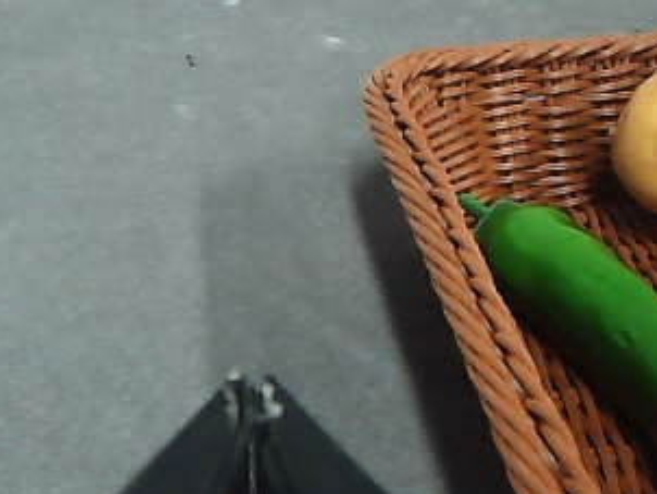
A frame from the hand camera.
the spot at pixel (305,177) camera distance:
40.3 cm
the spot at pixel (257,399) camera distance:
12.4 cm
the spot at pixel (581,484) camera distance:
20.5 cm
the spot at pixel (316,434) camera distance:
11.4 cm
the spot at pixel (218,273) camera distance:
34.9 cm
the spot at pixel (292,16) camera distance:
54.2 cm
